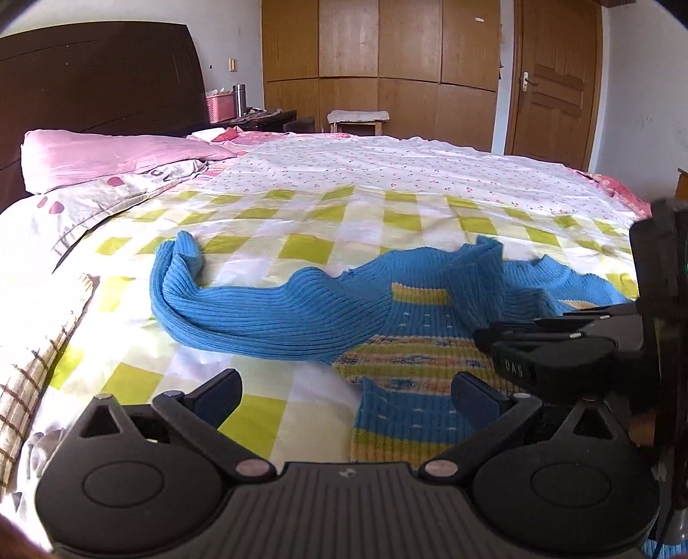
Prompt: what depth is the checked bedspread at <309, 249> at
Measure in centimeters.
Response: 36.8 cm

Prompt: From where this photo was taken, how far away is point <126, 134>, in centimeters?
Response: 79.4 cm

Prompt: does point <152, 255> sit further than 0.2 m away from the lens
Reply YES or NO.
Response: YES

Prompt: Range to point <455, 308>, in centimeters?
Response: 27.5 cm

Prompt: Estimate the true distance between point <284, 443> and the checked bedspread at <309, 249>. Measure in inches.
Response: 9.1 in

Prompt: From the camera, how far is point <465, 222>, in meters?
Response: 0.442 m

